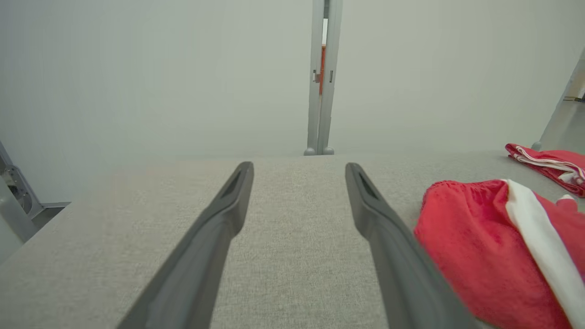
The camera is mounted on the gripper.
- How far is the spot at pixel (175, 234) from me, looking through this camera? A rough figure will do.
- about 10 in
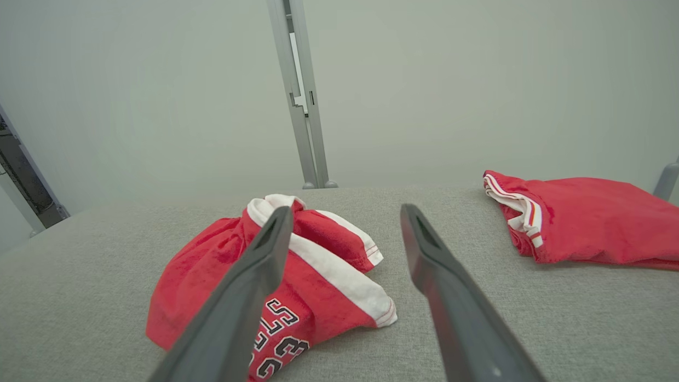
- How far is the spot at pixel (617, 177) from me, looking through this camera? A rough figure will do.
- about 28 in
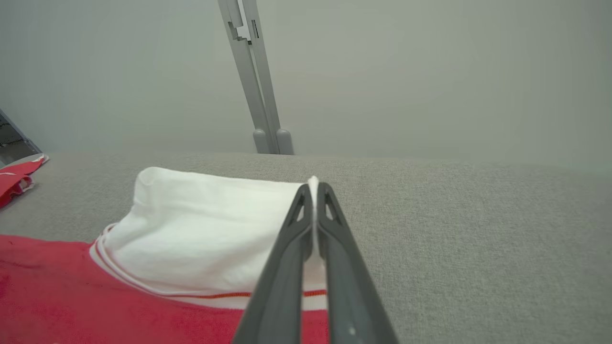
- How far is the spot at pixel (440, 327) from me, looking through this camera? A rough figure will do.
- about 6 in
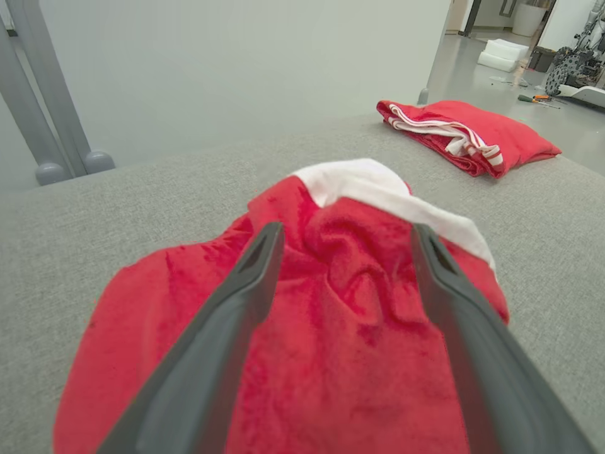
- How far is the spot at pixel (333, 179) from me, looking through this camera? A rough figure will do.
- about 5 in
